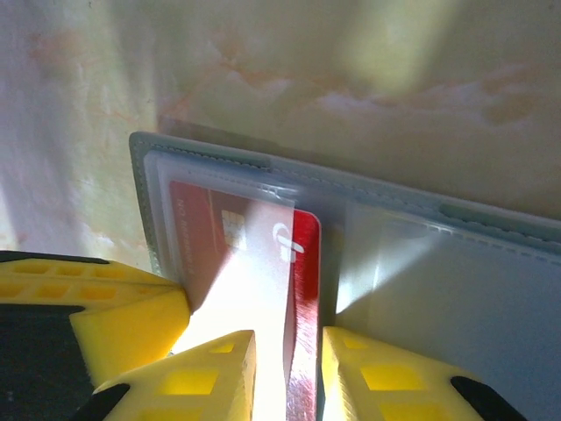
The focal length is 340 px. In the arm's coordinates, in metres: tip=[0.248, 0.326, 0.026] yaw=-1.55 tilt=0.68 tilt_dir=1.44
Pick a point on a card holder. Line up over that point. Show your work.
Card holder: at (456, 263)
Spot straight below the gripper: (303, 332)
Offset right in the image ≈ 0.036 m
Offset up in the image ≈ 0.031 m
Image right, in the arm's axes = (cos(yaw), sin(yaw)) = (cos(-1.55), sin(-1.55)) = (0.021, -1.000)
Image up, in the arm's axes = (-sin(yaw), cos(yaw)) = (1.000, 0.021)
Move = offset right × image right + offset up × image up = 0.036 × (0.021, -1.000) + 0.031 × (1.000, 0.021) = (0.032, -0.035) m
Goal = tip + move = (0.248, 0.326) + (0.032, -0.035) = (0.280, 0.291) m
Length of the move = √(0.032² + (-0.035)²) = 0.047 m
Lined up before the move (within 0.02 m)? 0.047 ≥ 0.02, so no
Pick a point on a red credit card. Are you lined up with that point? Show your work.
Red credit card: at (304, 255)
Spot straight below the gripper: (303, 332)
Offset right in the image ≈ 0.002 m
Offset up in the image ≈ 0.026 m
Image right, in the arm's axes = (cos(yaw), sin(yaw)) = (cos(-1.55), sin(-1.55)) = (0.021, -1.000)
Image up, in the arm's axes = (-sin(yaw), cos(yaw)) = (1.000, 0.021)
Move = offset right × image right + offset up × image up = 0.002 × (0.021, -1.000) + 0.026 × (1.000, 0.021) = (0.026, -0.001) m
Goal = tip + move = (0.248, 0.326) + (0.026, -0.001) = (0.274, 0.325) m
Length of the move = √(0.026² + (-0.001)²) = 0.026 m
Lined up (within 0.02 m)? 0.026 ≥ 0.02, so no
